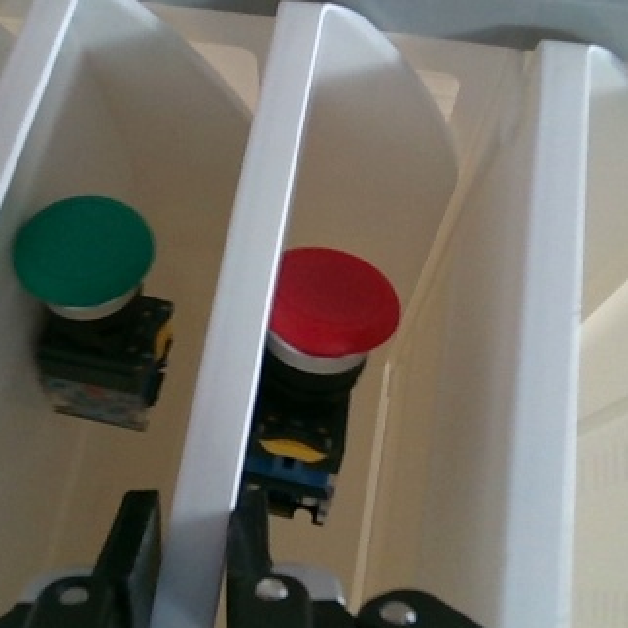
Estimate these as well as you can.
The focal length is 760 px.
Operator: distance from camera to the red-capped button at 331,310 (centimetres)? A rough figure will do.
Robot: 19
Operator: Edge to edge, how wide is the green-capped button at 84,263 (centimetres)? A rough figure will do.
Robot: 4
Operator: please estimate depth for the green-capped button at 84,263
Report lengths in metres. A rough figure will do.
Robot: 0.20
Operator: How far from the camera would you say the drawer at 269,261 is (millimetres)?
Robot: 166
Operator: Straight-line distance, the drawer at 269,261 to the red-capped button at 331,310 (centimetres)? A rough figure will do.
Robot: 3
